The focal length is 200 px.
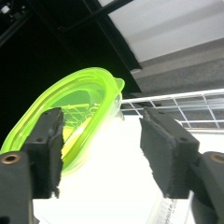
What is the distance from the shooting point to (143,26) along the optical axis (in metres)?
1.73

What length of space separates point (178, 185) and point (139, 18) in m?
1.80

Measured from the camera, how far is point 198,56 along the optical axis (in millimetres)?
1655

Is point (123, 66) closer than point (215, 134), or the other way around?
point (215, 134)

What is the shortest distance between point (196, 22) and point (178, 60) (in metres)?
0.30

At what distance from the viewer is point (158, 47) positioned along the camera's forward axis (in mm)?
1823

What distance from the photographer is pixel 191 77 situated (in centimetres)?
154.5

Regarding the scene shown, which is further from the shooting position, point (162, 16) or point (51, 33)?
point (162, 16)

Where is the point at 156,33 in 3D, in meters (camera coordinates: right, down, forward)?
(0.361, -0.648, 1.743)

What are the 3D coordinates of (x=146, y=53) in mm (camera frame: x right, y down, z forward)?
(311, -532, 1905)

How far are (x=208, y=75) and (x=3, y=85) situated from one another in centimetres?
131.7

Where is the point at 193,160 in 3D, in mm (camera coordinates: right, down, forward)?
(29, 18, 79)

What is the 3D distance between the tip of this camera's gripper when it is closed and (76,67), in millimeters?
1346

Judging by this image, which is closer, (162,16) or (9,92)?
(9,92)

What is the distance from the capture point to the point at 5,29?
1.06 meters

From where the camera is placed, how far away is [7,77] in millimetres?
1053

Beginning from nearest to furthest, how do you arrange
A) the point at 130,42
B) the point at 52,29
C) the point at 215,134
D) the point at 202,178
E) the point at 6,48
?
the point at 202,178 < the point at 215,134 < the point at 6,48 < the point at 52,29 < the point at 130,42

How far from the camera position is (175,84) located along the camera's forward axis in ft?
5.19

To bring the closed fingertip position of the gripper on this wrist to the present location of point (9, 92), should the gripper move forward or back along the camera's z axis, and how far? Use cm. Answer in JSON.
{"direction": "forward", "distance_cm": 94.9}

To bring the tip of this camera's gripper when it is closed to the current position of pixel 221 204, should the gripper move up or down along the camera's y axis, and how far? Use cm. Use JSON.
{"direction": "down", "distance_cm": 1.8}

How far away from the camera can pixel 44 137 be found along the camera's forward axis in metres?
0.08

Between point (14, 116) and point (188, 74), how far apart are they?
1252 mm

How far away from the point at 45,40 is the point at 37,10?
174 mm

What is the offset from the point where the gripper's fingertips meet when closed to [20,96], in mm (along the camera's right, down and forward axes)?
(-521, -95, 993)

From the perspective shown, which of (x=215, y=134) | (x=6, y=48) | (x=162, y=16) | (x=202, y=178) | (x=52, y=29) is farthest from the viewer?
(x=162, y=16)

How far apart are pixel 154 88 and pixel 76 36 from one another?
29.49 inches

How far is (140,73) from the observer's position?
1.92 m
